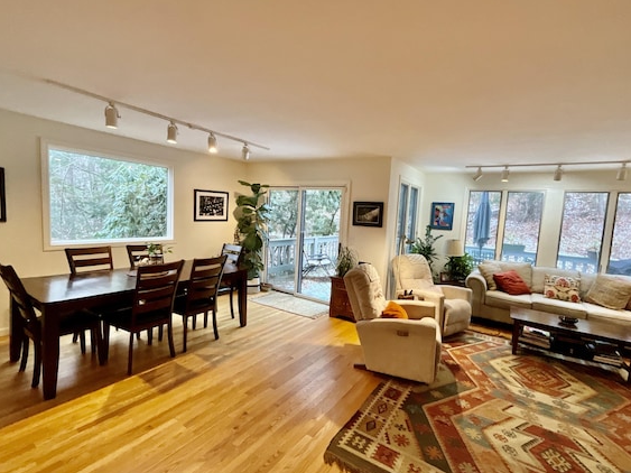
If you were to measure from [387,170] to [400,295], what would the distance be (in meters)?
1.78

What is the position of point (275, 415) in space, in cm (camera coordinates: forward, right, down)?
(226, -29, 132)

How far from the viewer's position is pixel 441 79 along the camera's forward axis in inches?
73.3

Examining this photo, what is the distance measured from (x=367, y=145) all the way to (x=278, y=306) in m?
2.71

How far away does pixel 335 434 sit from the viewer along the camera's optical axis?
6.77 ft

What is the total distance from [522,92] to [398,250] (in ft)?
10.8

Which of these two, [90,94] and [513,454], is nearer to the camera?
[513,454]

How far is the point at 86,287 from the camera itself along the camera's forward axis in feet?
8.96

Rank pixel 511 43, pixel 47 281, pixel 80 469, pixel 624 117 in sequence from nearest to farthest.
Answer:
pixel 511 43
pixel 80 469
pixel 624 117
pixel 47 281

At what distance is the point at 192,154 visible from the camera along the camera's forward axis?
16.3 ft

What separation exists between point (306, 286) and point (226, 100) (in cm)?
369

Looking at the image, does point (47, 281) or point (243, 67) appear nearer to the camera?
point (243, 67)

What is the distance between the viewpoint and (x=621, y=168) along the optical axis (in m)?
3.59

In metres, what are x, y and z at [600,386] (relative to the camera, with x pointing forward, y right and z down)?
(2.71, 2.65, 1.39)

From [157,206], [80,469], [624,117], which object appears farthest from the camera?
[157,206]

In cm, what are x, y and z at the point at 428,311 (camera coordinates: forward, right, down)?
(319, 121, 79)

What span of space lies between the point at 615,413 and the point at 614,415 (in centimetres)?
5

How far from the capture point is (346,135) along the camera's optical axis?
333 cm

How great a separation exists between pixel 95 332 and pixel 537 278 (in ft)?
18.2

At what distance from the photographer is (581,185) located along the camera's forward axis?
4607 mm

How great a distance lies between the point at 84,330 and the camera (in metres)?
2.71

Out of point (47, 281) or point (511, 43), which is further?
point (47, 281)

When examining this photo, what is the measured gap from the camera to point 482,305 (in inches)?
168
